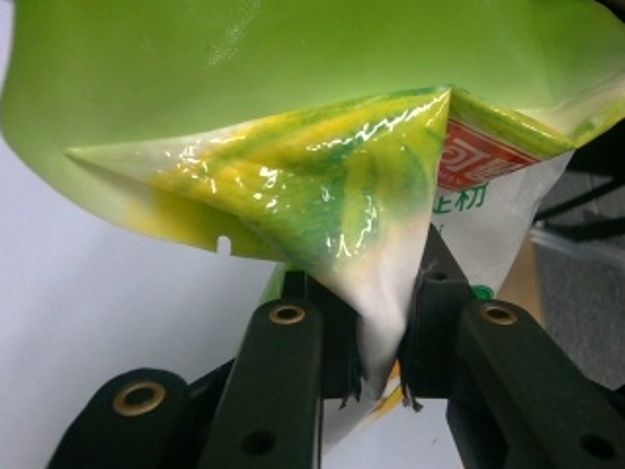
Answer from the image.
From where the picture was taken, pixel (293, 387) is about 0.057m away.
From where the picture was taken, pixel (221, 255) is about 0.272m away.
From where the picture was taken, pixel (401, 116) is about 0.083m away.
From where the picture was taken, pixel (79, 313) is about 0.233m away.
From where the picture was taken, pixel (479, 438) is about 0.066m away.
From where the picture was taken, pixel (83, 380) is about 0.213m away.
